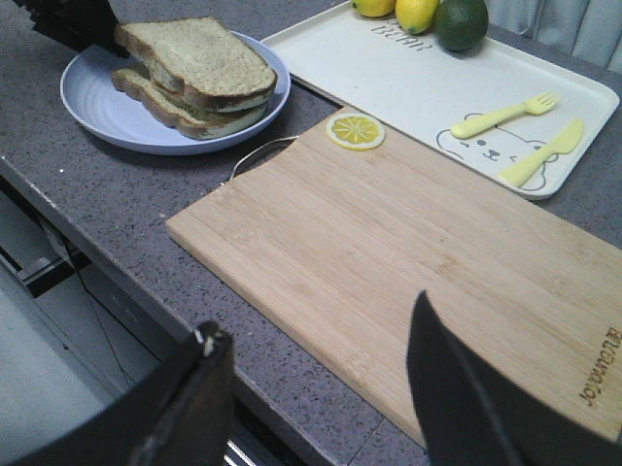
<question>whats closer to the camera the spot at (155, 420) or the brown-crusted bread slice at (199, 53)
Reply in plain English.</question>
<answer>Comparing how far the spot at (155, 420) and the brown-crusted bread slice at (199, 53) are from the camera, the nearer is the spot at (155, 420).</answer>
<question>Need depth of the yellow fork at (501, 116) from the camera. Reply in plain English.</question>
<answer>The photo places the yellow fork at (501, 116) at a depth of 521 mm.</answer>
<question>what depth is the spot at (533, 404) at
Reply in plain English.</question>
<answer>Judging by eye, the spot at (533, 404) is 75 mm from the camera.</answer>
<question>Looking at this photo, what's the depth of the spot at (68, 206)? Reply in plain English.</question>
<answer>The camera sees the spot at (68, 206) at a depth of 400 mm.</answer>
<question>How much is the distance from the spot at (533, 404) to the yellow fork at (501, 116)? Reply in plain English.</question>
<answer>The straight-line distance between the spot at (533, 404) and the yellow fork at (501, 116) is 500 mm.</answer>
<question>Give the depth of the spot at (326, 348) relative to the camera. Reply in plain English.</question>
<answer>Along the camera's viewing axis, the spot at (326, 348) is 313 mm out.</answer>
<question>Estimate the extra distance from the camera to the spot at (431, 70) compared with the spot at (263, 157). Reply in plain English.</question>
<answer>Along the optical axis, the spot at (431, 70) is offset behind the spot at (263, 157) by 138 mm.</answer>
<question>I want to know how far the spot at (87, 234) is from the camera. Reply in plain English.</question>
<answer>Looking through the camera, the spot at (87, 234) is about 382 mm away.</answer>
